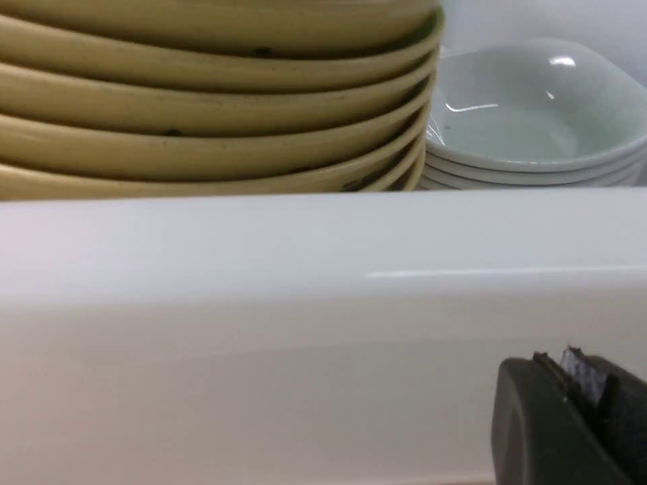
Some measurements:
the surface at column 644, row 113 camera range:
12 in.
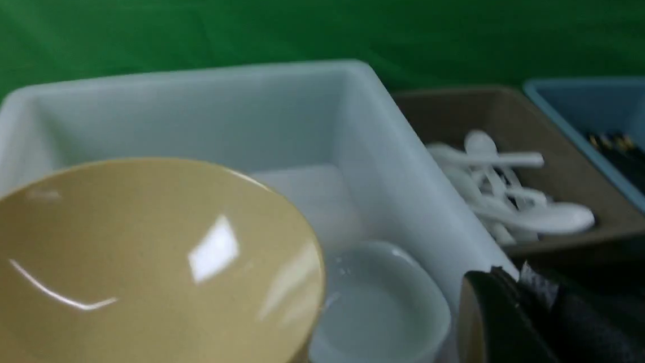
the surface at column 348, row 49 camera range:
26 in.
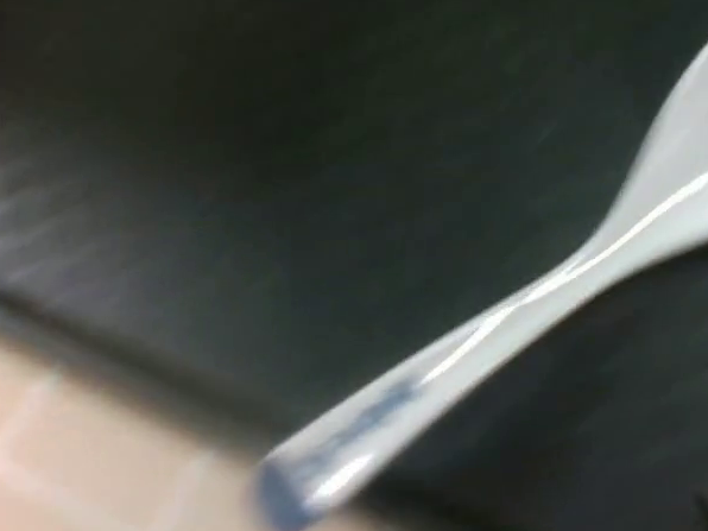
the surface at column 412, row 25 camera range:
11 in.
